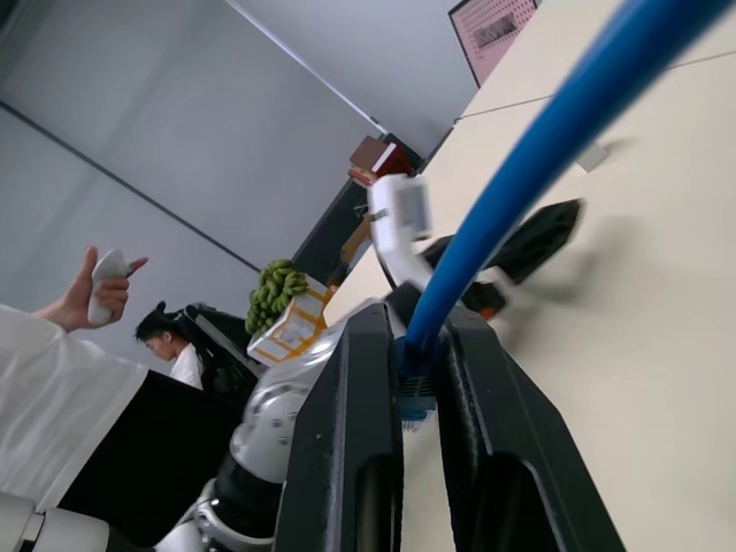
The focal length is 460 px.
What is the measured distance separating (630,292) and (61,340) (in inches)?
31.55

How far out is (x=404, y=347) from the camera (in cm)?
8.3

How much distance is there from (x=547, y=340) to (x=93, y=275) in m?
0.77

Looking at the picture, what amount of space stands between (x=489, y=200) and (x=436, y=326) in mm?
25

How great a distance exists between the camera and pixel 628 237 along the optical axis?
0.906 ft

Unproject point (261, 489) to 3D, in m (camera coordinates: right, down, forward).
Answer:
(-0.064, 0.135, 0.285)

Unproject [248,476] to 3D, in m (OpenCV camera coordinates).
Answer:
(-0.072, 0.127, 0.285)

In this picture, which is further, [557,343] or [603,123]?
[557,343]

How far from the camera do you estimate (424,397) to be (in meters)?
0.09

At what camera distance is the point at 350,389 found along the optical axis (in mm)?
66

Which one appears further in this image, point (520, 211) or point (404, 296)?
point (404, 296)

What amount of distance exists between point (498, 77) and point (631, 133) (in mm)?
364

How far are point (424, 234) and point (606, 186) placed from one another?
0.15 meters

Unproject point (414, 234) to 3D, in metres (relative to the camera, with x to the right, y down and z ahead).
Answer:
(0.031, -0.025, 0.274)

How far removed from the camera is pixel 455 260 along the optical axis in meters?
0.06

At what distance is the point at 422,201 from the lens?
0.904ft

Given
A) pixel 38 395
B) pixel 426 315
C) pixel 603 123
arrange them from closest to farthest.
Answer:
1. pixel 603 123
2. pixel 426 315
3. pixel 38 395

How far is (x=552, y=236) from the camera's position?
288 millimetres

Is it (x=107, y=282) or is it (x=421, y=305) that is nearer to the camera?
(x=421, y=305)

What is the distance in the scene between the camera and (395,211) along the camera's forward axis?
0.27 meters

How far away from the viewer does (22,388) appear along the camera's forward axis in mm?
663

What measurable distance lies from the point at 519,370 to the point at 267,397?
0.783 feet

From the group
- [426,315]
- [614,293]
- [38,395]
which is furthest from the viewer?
[38,395]
